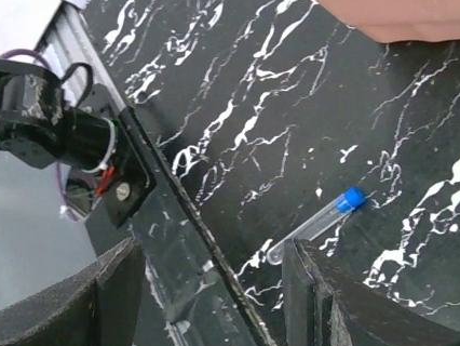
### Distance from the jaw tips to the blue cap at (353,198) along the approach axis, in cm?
11.3 cm

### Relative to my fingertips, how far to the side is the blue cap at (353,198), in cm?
8.7 cm right

